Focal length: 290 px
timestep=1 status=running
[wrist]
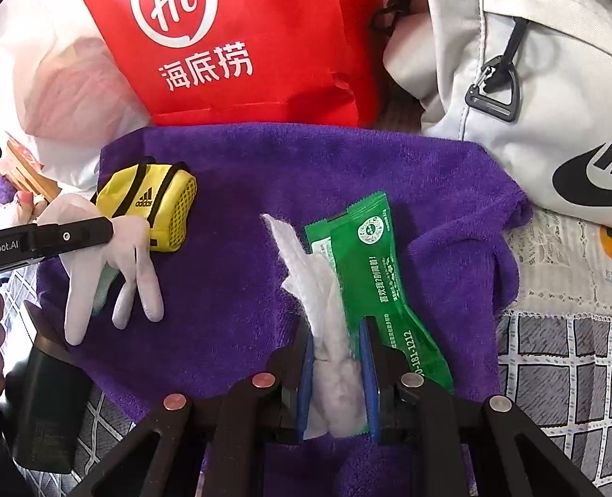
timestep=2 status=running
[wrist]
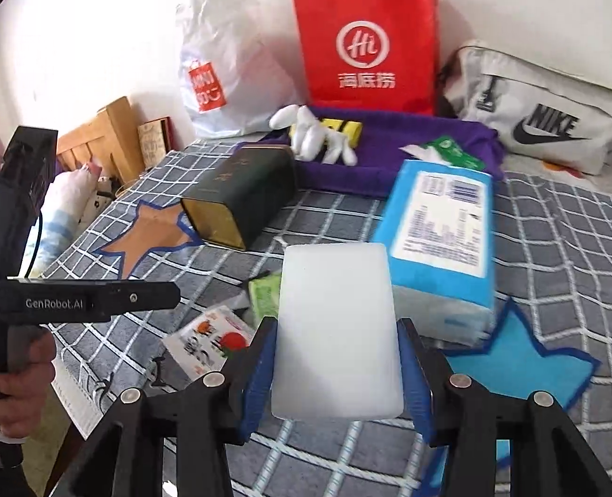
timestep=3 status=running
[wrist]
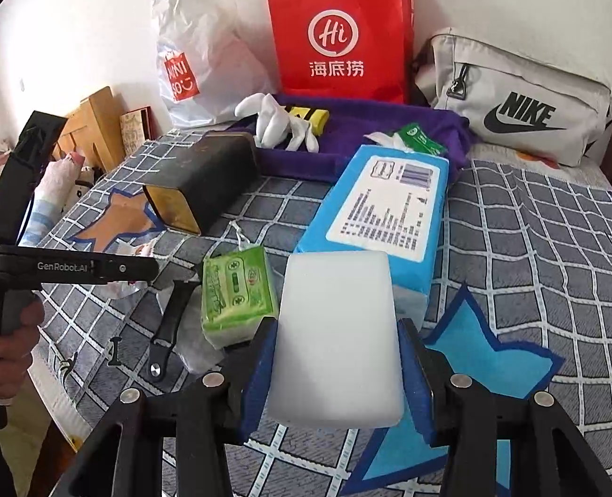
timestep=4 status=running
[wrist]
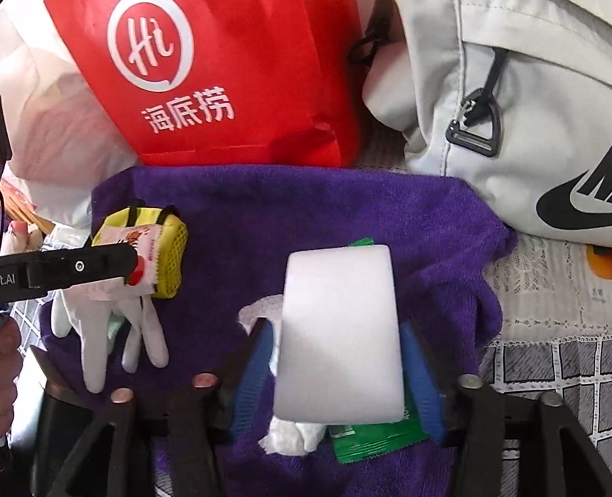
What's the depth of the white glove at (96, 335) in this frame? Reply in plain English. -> As far as I can tell, the white glove at (96, 335) is 159 millimetres from the camera.
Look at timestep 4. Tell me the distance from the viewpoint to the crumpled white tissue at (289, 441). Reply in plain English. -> The crumpled white tissue at (289, 441) has a depth from the camera of 115 millimetres.
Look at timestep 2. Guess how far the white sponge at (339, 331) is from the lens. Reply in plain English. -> Along the camera's viewing axis, the white sponge at (339, 331) is 108 millimetres out.
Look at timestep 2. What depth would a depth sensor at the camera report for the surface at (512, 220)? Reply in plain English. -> Looking through the camera, the surface at (512, 220) is about 260 millimetres away.
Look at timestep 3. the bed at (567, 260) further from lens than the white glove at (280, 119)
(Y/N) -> N
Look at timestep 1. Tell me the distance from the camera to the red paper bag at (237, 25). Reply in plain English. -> The distance between the lens and the red paper bag at (237, 25) is 142 millimetres.
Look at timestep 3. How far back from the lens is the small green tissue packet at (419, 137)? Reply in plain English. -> The camera sees the small green tissue packet at (419, 137) at a depth of 361 millimetres.
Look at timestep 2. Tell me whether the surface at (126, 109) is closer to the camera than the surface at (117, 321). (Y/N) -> N
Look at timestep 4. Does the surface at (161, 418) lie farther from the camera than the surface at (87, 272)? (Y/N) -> N
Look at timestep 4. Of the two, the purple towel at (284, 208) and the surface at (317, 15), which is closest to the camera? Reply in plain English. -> Between the purple towel at (284, 208) and the surface at (317, 15), the one closer to the camera is the surface at (317, 15).
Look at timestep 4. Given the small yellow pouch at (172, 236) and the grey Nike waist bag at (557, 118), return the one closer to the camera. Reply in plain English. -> The small yellow pouch at (172, 236) and the grey Nike waist bag at (557, 118) differ in depth, and the closer of them is the grey Nike waist bag.
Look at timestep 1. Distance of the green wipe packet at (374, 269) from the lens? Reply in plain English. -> The depth of the green wipe packet at (374, 269) is 144 millimetres.
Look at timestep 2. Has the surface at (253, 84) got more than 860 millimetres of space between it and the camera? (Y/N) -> N
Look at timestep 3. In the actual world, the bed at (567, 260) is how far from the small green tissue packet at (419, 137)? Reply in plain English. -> The 3D distance between the bed at (567, 260) and the small green tissue packet at (419, 137) comes to 254 millimetres.
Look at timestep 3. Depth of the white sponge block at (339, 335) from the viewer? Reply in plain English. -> Measured from the camera, the white sponge block at (339, 335) is 108 millimetres away.
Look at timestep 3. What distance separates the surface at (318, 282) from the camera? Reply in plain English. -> The range from the camera to the surface at (318, 282) is 128 millimetres.
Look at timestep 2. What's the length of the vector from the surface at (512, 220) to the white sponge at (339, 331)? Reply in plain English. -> The surface at (512, 220) and the white sponge at (339, 331) are 270 millimetres apart.
